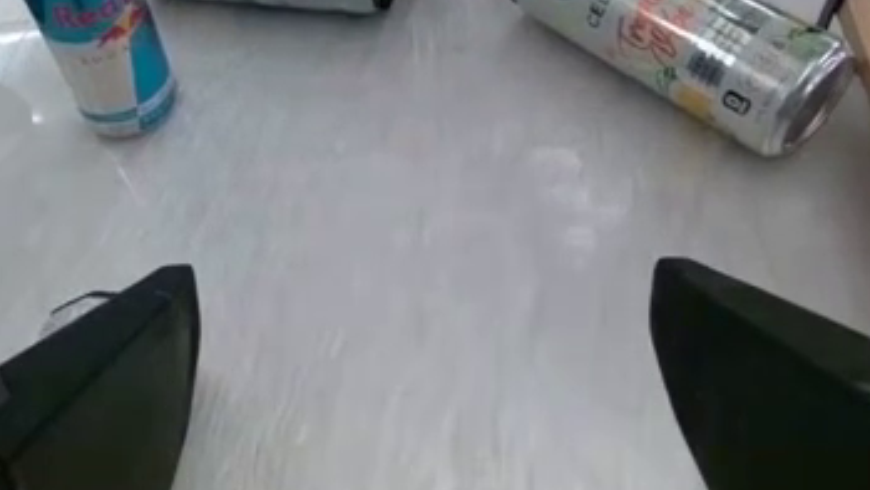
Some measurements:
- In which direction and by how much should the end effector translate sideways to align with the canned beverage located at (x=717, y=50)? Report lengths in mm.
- Probably 145mm to the right.
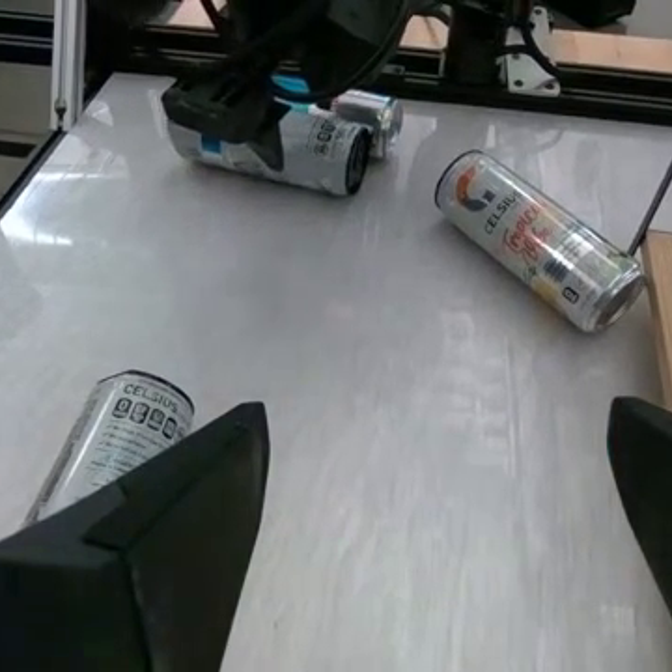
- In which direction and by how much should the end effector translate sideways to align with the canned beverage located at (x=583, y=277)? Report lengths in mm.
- Probably 119mm to the right.
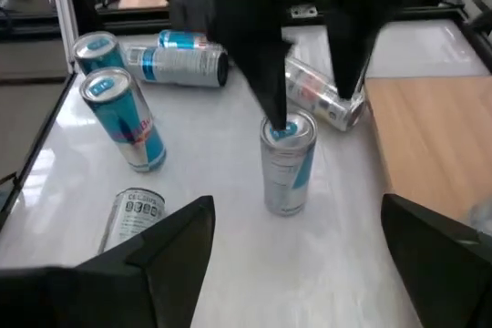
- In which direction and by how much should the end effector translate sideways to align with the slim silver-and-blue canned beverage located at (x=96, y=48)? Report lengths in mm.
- Probably 214mm to the left.
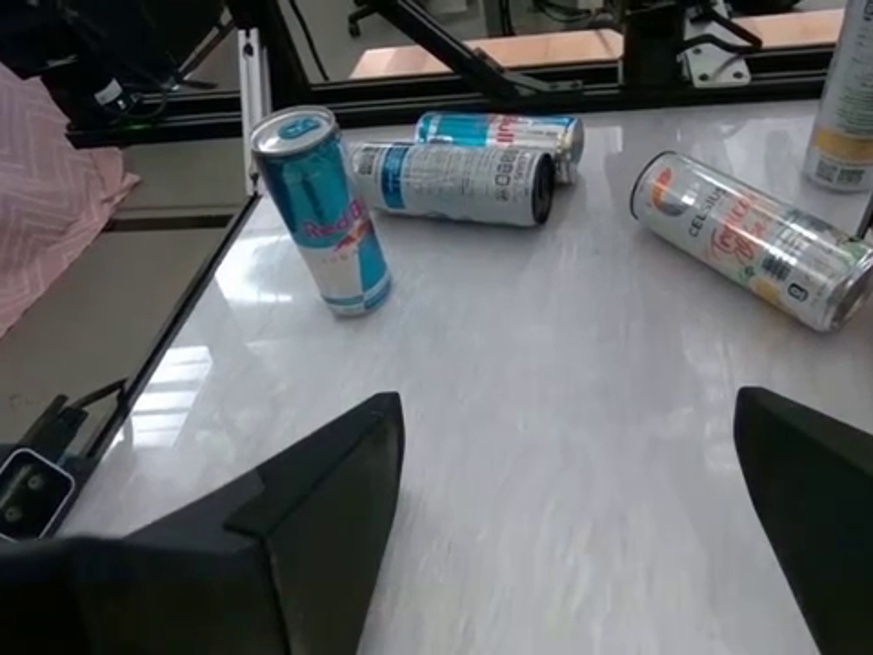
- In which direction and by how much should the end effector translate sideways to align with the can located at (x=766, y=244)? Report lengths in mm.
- Probably 140mm to the right.
